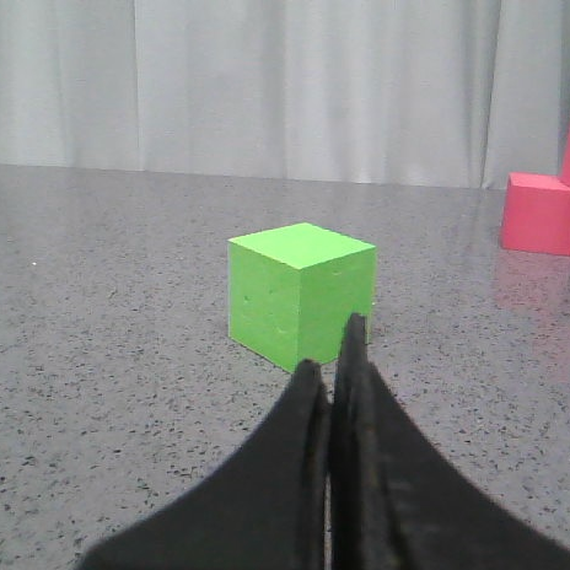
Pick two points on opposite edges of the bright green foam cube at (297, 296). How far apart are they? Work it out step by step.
Actual size ≈ 8.2 cm
Opposite edges: (229, 296), (372, 296)
Size in the image = 372 - 229 = 143 px
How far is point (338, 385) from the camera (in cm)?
12.1
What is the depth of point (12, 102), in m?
0.746
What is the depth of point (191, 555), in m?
0.056
